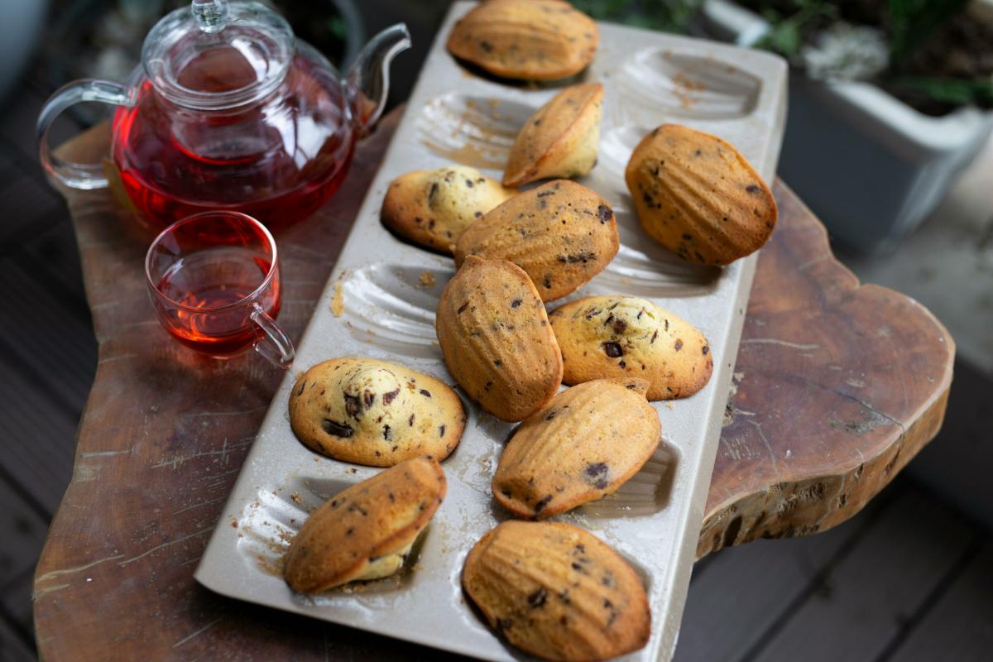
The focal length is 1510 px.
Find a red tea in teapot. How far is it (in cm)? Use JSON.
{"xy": [235, 144], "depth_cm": 71.9}
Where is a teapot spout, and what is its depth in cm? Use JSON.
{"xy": [374, 75], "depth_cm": 77.5}
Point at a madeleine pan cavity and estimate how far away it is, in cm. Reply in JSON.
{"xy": [684, 86], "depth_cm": 81.1}
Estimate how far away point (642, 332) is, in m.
0.663
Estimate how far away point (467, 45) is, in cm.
79.8
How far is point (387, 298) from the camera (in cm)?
70.7
